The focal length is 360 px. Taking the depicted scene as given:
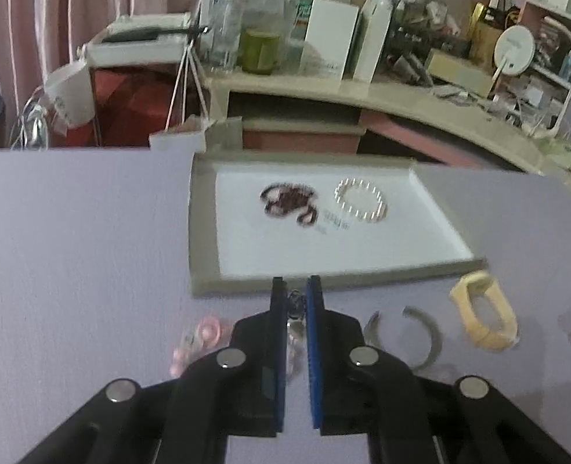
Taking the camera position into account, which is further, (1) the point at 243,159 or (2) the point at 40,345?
(1) the point at 243,159

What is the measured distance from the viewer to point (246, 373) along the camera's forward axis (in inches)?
3.13

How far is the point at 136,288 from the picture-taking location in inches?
11.26

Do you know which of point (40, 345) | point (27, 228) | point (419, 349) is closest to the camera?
point (40, 345)

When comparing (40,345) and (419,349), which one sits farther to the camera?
(419,349)

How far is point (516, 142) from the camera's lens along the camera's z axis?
74.5 cm

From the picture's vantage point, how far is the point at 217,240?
343 mm

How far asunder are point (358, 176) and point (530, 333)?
29.2 cm

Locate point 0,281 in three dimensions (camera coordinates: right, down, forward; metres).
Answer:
(-0.268, 0.053, 0.254)

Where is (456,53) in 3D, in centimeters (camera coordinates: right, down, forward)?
(57.5, -58.8, 98.8)

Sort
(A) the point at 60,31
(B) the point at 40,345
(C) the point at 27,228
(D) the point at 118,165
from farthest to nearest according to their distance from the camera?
(A) the point at 60,31, (D) the point at 118,165, (C) the point at 27,228, (B) the point at 40,345

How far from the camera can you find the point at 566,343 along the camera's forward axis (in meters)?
0.29

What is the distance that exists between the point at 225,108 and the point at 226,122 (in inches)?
1.25

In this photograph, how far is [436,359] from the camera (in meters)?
0.27

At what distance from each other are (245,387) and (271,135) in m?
0.77

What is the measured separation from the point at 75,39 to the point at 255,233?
88.8 cm

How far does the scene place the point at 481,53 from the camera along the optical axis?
0.96 metres

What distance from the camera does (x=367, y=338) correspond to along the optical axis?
283 millimetres

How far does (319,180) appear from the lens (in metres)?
0.44

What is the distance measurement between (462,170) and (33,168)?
64.6 centimetres

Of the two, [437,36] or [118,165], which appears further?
[437,36]

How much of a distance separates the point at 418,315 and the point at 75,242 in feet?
1.10

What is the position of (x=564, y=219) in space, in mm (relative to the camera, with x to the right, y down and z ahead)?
(489, -11, 485)
